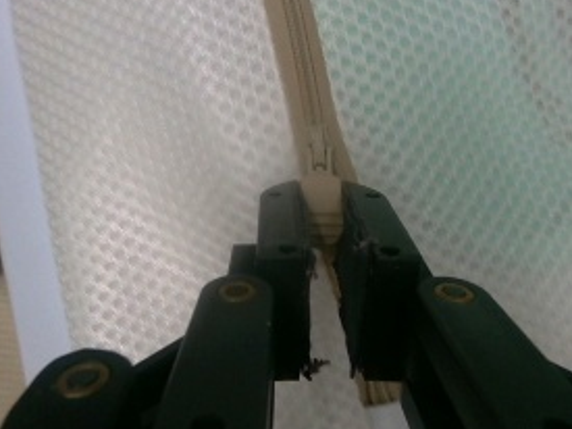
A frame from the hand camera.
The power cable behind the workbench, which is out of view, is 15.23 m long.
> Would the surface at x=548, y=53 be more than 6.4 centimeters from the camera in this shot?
yes
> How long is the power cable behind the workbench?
The power cable is 15.23 m long.
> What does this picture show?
A black robotic gripper is holding the tan pull of a zipper on a pale mesh fabric.
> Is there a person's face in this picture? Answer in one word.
No
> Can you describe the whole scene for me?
A dark two-fingered gripper reaches up from the bottom of the view and closes around the tab of a tan zipper. The zipper runs across a pale mesh material with a honeycomb-like texture, which looks whitish on the left and slightly green on the right. A plain white strip runs along the left side.
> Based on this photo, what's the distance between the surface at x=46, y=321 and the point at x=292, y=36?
about 10.8 centimeters
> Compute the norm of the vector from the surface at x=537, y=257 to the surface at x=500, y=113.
about 4.5 centimeters
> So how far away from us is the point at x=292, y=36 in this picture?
about 12.3 centimeters
